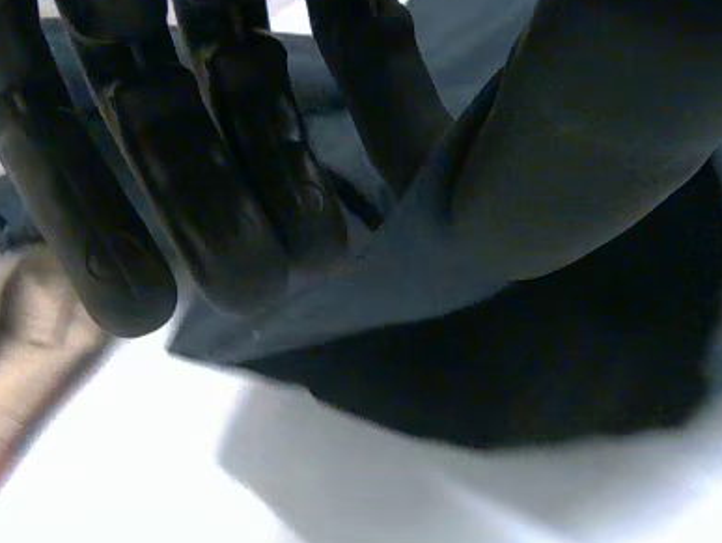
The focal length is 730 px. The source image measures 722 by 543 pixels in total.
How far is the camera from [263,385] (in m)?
0.315

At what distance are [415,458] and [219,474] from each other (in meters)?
0.079

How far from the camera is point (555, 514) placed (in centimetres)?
24.3

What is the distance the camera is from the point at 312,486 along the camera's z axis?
272 millimetres

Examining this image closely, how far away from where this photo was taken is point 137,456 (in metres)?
0.309

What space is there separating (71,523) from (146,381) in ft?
0.250

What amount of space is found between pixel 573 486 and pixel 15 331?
0.847 feet

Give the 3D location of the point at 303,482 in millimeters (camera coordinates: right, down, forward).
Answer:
(-22, 80, 274)

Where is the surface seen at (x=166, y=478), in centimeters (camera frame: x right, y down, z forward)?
(-8.0, 8.6, 29.5)

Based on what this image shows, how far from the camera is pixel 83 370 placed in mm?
365

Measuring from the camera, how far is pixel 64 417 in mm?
342

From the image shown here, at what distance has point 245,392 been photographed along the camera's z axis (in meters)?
0.317

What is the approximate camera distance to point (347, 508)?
0.263 m

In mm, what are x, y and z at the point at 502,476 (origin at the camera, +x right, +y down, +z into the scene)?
(50, 73, 258)

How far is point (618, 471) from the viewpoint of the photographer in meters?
0.248
